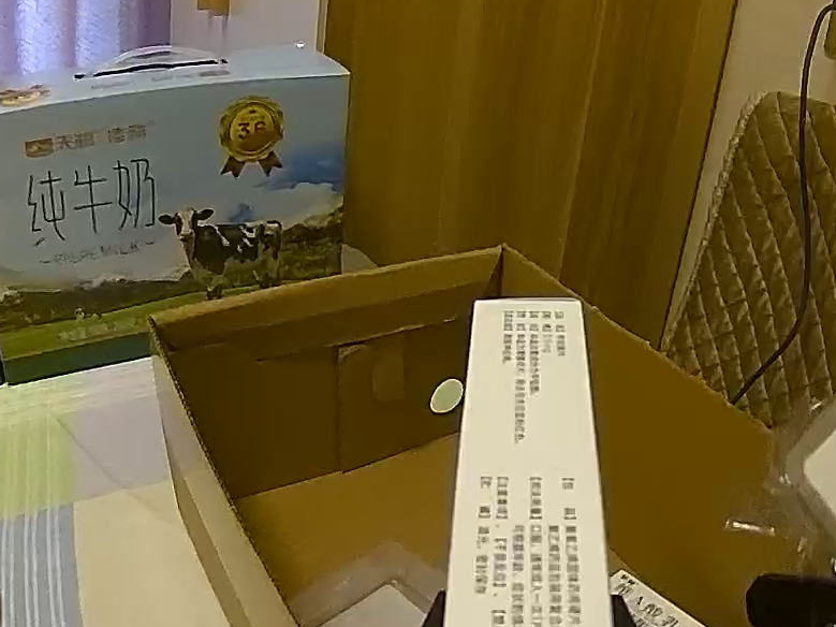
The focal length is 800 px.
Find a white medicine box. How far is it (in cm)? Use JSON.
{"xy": [531, 547], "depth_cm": 11.9}
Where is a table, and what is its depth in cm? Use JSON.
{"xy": [38, 482], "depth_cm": 42.6}
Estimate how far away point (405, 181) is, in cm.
75.3
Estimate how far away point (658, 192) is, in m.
0.95
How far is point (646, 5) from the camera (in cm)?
78.9
